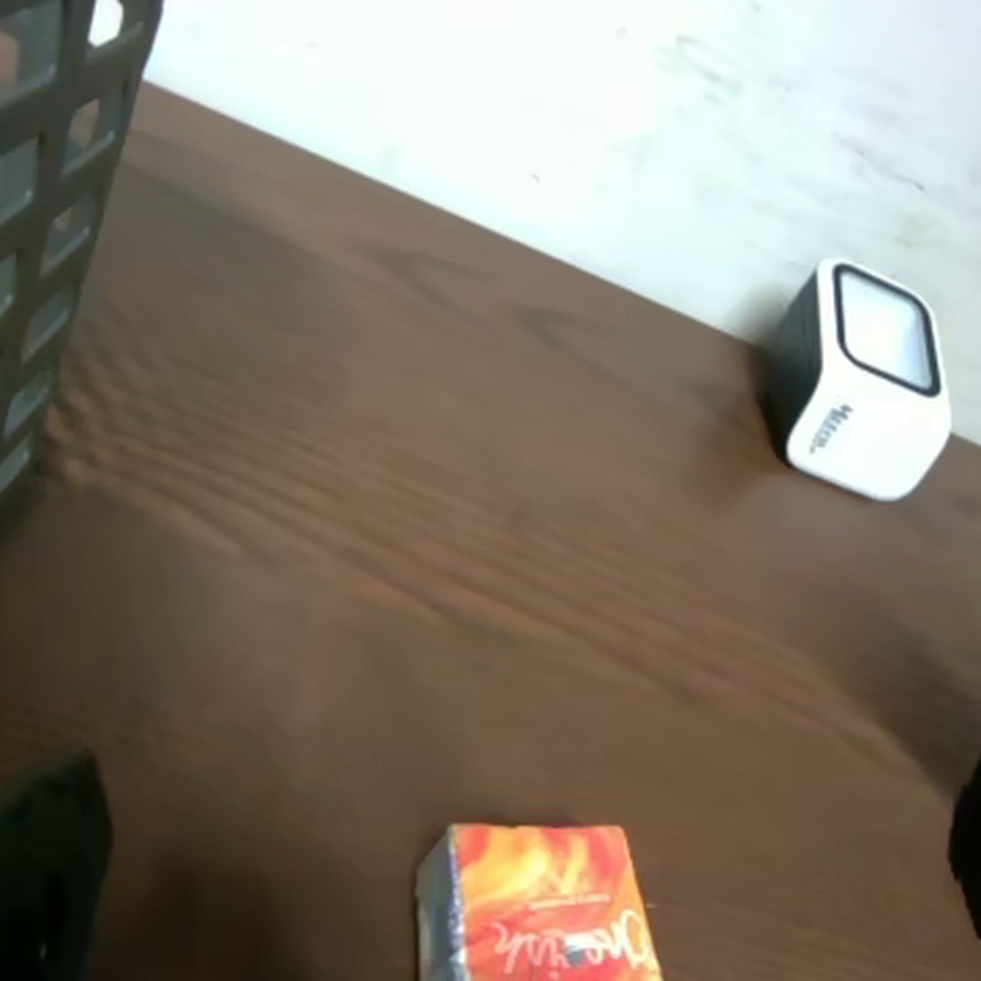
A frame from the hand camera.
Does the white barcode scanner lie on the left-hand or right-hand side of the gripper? Pretty sure it's right.
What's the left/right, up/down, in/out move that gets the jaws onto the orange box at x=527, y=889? 0.2 centimetres right, 11.0 centimetres down and 8.0 centimetres forward to reach the orange box.
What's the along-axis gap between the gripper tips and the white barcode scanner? About 37.7 centimetres along the axis.
